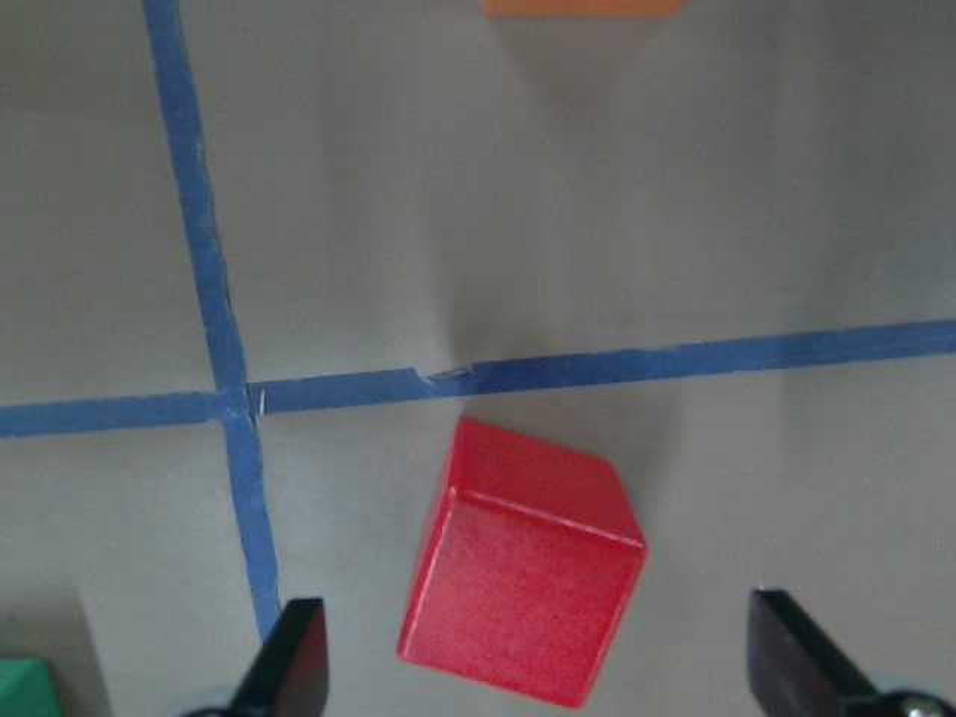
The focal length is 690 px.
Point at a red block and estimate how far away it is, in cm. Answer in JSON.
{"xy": [532, 556], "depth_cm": 16.2}
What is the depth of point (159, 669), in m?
0.229
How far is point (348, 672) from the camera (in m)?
0.228
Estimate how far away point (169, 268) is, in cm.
19.6
